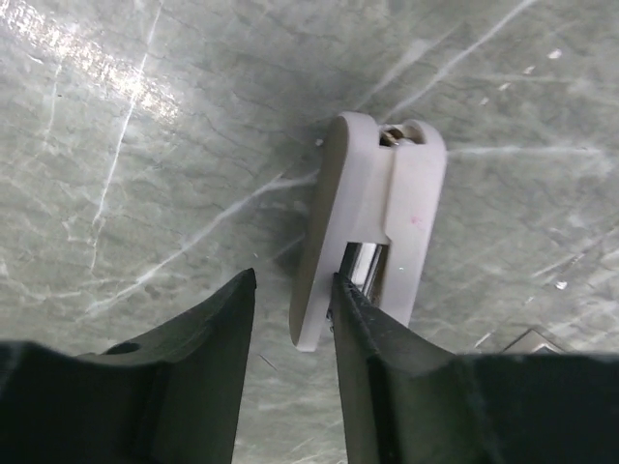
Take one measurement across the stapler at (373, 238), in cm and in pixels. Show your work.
Real size ~ 4.7 cm
Endpoints: (309, 225), (427, 250)
Size in pixels = sqrt((427 - 309)**2 + (250 - 225)**2) = 121 px
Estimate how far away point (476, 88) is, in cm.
14.5
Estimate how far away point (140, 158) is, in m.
0.141
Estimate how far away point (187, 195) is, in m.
0.151
